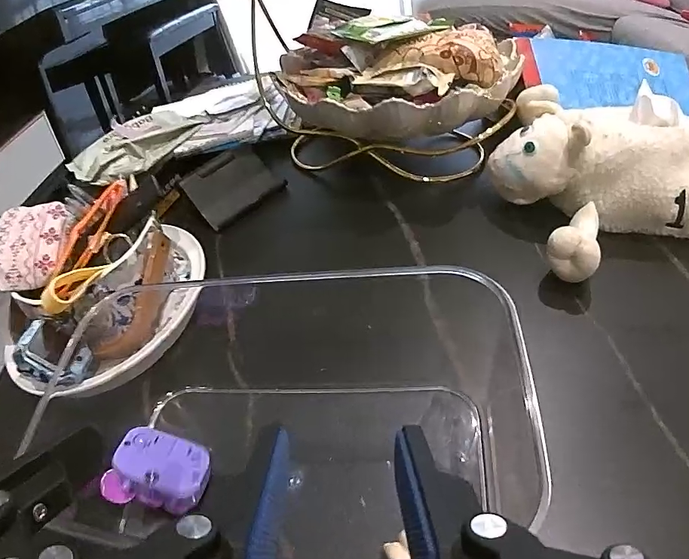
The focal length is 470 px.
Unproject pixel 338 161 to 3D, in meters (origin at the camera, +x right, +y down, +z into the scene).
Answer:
(-0.006, -0.125, 0.482)

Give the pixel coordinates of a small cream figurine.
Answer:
[398,551]

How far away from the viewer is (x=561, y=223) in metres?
0.393

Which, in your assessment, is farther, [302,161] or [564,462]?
[302,161]

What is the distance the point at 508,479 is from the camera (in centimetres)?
23.1

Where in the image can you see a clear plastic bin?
[519,343]

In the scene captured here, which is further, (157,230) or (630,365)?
(157,230)

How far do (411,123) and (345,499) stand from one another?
321 mm

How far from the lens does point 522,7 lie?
142.3cm

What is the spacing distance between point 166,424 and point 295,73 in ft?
1.314

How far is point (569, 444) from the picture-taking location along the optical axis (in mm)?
240

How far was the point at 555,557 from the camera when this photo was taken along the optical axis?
6.6 cm

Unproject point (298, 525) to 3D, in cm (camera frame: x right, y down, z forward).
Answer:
(-2.5, 13.4, 22.7)

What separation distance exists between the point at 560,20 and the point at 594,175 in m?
1.468

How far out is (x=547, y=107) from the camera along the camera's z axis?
14.97 inches

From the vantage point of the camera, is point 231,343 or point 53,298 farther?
point 231,343

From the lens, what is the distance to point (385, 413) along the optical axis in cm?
27.6

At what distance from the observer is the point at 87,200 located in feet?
1.296

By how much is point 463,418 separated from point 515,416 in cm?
3.3
